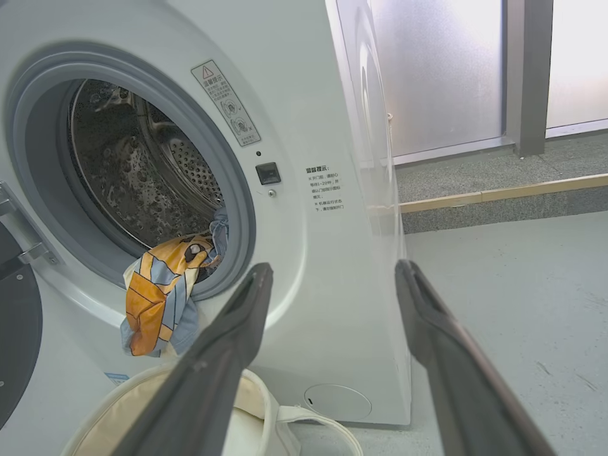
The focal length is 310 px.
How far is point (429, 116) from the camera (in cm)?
121.7
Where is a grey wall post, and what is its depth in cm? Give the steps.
Position in the image: (527, 130)
Edge pixels: (505, 78), (548, 78)
Apparent size = 548 − 505 = 43 px
Real size ≈ 14.0 cm
Depth = focal length × real size ÷ apparent size = 310 × 14.0 ÷ 43 = 100.9 cm
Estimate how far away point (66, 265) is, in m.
0.477
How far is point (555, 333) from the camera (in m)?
0.631
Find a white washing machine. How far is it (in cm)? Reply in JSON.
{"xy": [85, 100], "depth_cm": 43.5}
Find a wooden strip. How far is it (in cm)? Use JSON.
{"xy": [598, 178], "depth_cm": 88.0}
